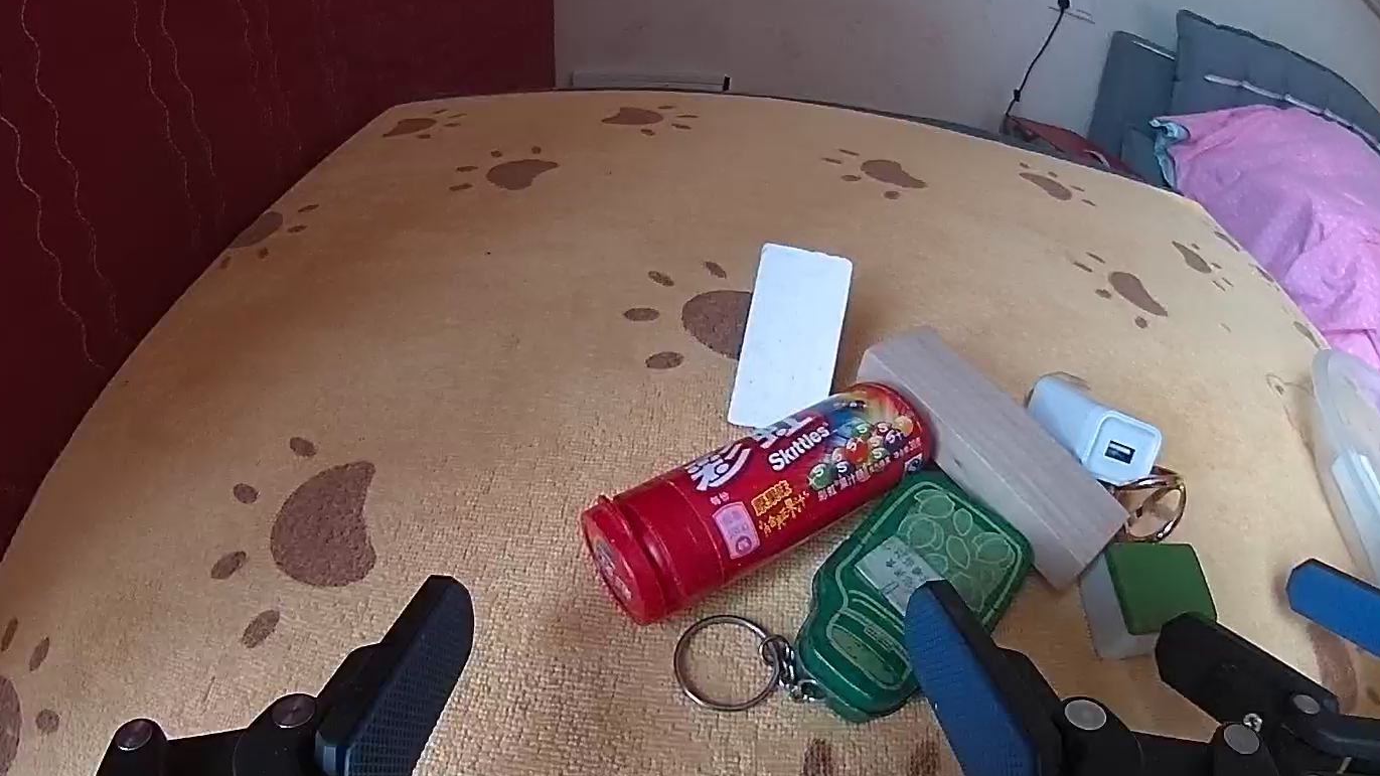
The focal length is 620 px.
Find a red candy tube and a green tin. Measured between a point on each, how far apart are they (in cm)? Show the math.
Red candy tube: pixel (675, 537), depth ~ 12.8 cm
Green tin: pixel (927, 528), depth ~ 14.4 cm
Gap across the image ~ 6.2 cm
Depth gap = 14.4 - 12.8 = 1.6 cm
Total distance = sqrt(gap across the image**2 + depth gap**2) = sqrt(6.2**2 + 1.6**2) = 6.4 cm
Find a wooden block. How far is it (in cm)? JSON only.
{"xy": [994, 451], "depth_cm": 15.2}
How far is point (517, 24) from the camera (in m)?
0.94
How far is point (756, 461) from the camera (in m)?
0.14
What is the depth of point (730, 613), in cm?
14.6
